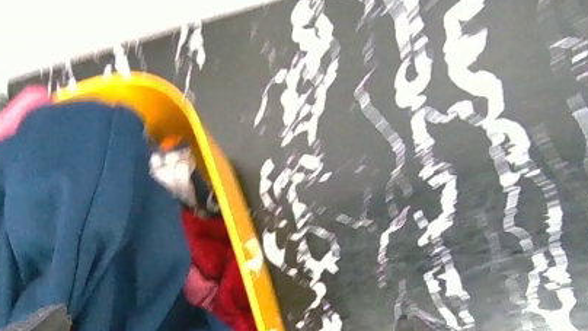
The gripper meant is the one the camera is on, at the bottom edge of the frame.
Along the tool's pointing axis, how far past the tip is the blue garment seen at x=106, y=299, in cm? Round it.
7 centimeters forward.
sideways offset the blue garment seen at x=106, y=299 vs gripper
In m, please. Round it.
Something like 0.06 meters to the left.
